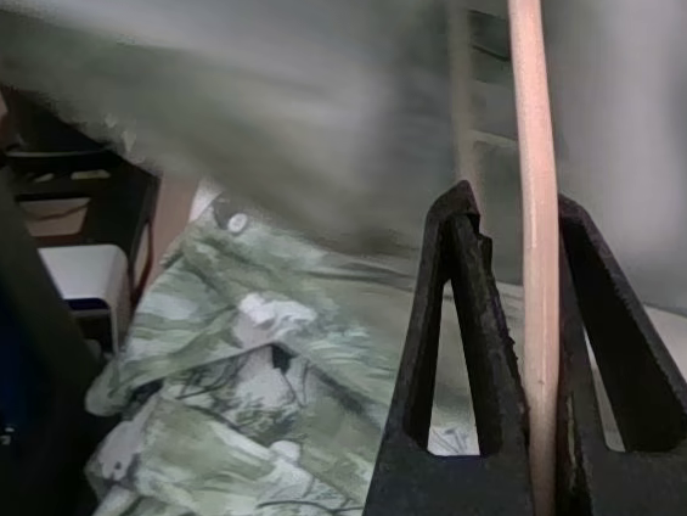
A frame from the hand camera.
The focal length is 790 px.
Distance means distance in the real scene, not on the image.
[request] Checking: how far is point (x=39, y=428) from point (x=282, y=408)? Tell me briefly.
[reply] 17cm or so.
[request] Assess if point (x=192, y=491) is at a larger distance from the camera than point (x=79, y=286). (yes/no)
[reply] No.
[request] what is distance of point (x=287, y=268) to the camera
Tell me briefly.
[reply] Close to 40cm.
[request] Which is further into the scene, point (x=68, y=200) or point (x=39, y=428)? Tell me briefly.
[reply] Point (x=68, y=200).
